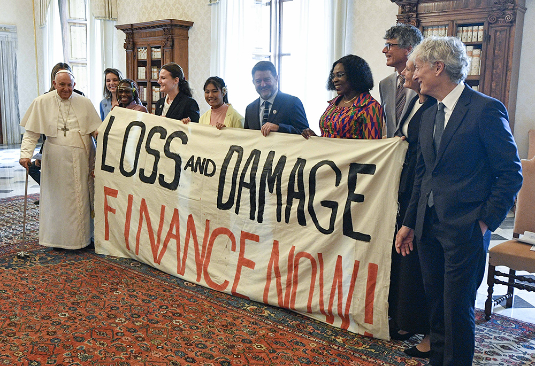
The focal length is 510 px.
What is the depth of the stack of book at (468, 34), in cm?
563.3
